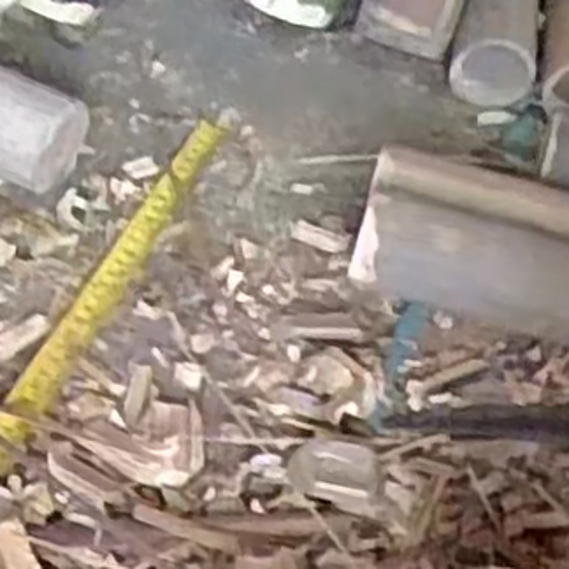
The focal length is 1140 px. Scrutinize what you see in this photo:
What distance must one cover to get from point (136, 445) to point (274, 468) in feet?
0.225

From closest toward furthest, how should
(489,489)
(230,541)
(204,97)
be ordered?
(230,541) → (489,489) → (204,97)

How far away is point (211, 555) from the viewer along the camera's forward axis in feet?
1.678

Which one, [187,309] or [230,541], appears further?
[187,309]

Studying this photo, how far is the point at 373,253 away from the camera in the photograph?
596 mm

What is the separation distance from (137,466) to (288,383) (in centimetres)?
9.5

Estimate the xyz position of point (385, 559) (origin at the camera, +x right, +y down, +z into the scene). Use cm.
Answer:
(4.6, 12.6, 51.9)

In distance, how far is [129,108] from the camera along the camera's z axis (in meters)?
0.724

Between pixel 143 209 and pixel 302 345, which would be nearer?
pixel 302 345

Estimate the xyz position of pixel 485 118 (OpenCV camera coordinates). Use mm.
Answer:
(132, -109, 760)

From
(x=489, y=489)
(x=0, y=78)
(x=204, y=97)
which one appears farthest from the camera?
(x=204, y=97)

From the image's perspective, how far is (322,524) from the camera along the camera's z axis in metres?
0.521

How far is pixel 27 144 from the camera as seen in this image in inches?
24.17

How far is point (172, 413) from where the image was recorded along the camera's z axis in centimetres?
56.4

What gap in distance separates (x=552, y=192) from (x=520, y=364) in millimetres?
98

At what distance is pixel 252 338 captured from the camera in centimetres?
60.8

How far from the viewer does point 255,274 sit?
0.644 metres

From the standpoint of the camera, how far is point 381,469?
554mm

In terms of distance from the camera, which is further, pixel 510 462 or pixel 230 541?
pixel 510 462

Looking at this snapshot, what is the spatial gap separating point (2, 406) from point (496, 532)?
0.807 ft

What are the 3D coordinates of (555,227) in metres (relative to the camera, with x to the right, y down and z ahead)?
(0.145, -0.030, 0.615)

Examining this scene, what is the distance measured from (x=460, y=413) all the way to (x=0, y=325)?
0.802 ft

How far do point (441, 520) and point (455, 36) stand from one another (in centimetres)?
35.7
